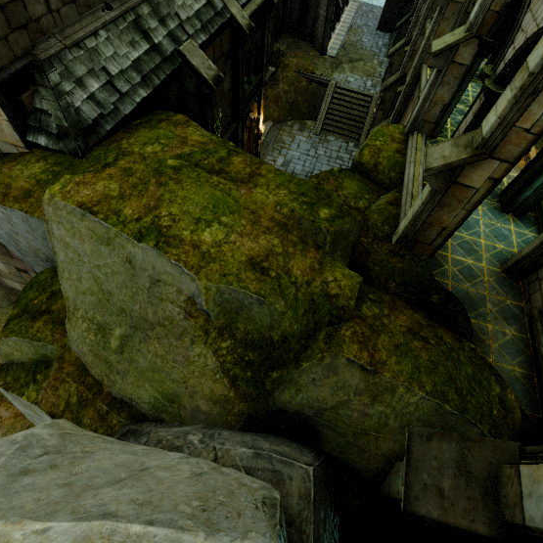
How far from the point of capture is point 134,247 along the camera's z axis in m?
4.85

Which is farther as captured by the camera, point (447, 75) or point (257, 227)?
point (447, 75)

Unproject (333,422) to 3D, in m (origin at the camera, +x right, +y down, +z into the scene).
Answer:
(0.97, 2.34, 4.77)

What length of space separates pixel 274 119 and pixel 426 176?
22.3 m

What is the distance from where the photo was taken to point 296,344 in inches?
188

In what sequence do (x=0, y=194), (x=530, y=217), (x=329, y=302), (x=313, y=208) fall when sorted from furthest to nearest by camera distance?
1. (x=530, y=217)
2. (x=0, y=194)
3. (x=313, y=208)
4. (x=329, y=302)

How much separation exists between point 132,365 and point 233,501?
3.78 m

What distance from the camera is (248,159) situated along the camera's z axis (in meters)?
6.39

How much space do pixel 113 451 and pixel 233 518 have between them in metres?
1.59

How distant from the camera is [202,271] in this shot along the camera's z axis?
4.58 meters

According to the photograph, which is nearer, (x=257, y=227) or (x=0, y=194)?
(x=257, y=227)

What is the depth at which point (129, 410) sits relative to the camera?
5.67 metres

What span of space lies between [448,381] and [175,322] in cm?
418

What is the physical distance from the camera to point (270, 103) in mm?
26210

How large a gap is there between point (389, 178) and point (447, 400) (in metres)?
8.75

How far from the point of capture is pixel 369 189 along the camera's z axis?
11.0 meters

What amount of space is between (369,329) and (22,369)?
7.00 meters

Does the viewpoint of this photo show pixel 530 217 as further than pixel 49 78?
Yes

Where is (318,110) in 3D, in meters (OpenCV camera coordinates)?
(4.12, -13.89, 27.06)

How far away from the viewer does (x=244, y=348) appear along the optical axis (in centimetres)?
487

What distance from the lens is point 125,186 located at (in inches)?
210

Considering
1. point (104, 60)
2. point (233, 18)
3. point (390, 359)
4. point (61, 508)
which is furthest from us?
point (233, 18)

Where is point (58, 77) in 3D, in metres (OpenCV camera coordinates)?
(-4.76, -4.34, 7.35)
